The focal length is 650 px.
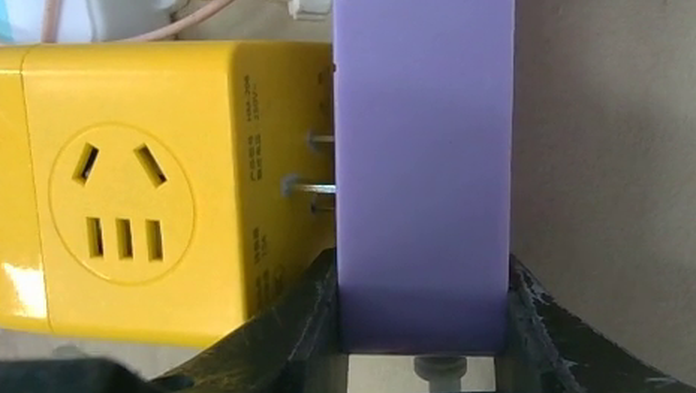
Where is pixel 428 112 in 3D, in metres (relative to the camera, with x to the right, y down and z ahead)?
(0.014, -0.014, 0.108)

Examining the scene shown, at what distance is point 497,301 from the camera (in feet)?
0.373

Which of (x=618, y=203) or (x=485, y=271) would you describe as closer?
(x=485, y=271)

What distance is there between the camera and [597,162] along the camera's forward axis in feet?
0.469

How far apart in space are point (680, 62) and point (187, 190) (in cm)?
10.2

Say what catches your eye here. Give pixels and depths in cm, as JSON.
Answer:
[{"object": "yellow cube socket", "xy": [147, 187], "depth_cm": 12.0}, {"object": "purple power strip", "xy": [425, 62], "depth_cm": 10.6}]

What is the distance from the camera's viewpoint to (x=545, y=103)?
0.149 m

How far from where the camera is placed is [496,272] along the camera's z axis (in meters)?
0.113

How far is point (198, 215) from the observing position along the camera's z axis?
0.386 feet

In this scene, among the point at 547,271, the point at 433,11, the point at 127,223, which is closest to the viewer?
the point at 433,11

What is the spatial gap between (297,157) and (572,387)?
0.075 metres

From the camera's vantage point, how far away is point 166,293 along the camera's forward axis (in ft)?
0.406

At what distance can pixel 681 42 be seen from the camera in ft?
0.422

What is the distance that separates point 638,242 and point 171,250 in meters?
0.098

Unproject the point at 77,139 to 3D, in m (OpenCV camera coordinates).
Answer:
(-0.048, -0.010, 0.123)

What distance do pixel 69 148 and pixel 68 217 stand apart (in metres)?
0.013

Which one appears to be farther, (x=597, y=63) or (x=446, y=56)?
(x=597, y=63)

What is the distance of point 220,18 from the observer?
0.678 ft
